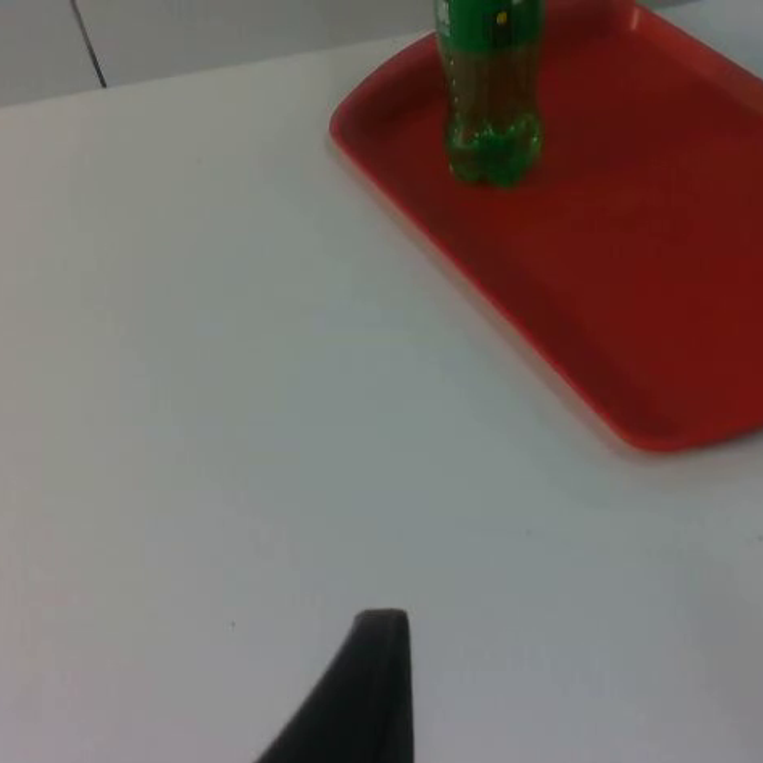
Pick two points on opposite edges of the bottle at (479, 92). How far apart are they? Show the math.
True size ≈ 5.0 cm
Opposite edges: (449, 92), (534, 92)
Size in pixels = 534 - 449 = 85 px
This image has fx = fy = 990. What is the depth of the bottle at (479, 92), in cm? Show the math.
Depth = focal length · true size / size in pixels = 990 · 5.0 / 85 = 58.2 cm
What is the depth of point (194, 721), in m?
0.412
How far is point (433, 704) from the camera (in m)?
0.411
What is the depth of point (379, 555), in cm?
45.6
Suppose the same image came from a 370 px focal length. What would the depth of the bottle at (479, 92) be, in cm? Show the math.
Depth = focal length · true size / size in pixels = 370 · 5.0 / 85 = 21.8 cm
